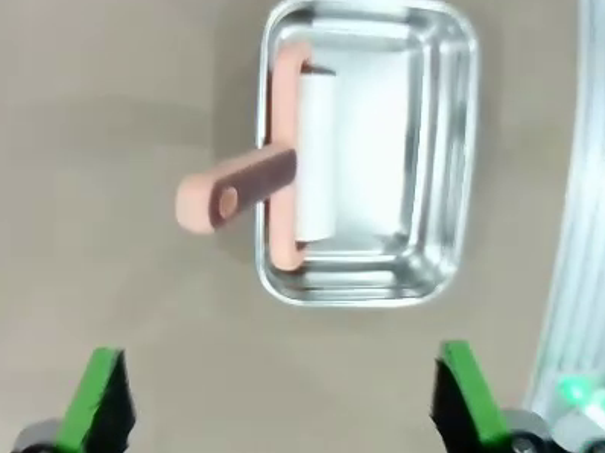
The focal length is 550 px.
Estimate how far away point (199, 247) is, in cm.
37.7
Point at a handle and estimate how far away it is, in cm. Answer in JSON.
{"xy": [212, 196], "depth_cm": 20.7}
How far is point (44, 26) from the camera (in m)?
0.332
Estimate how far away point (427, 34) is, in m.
0.339
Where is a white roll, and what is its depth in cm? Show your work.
Position in the image: (316, 87)
Opposite edges: (315, 241), (316, 73)
Apparent size = √((316 − 315)² + (241 − 73)²) = 168 px
Real size ≈ 10.0 cm
Depth = focal length × real size / apparent size = 550 × 10.0 / 168 = 32.7 cm
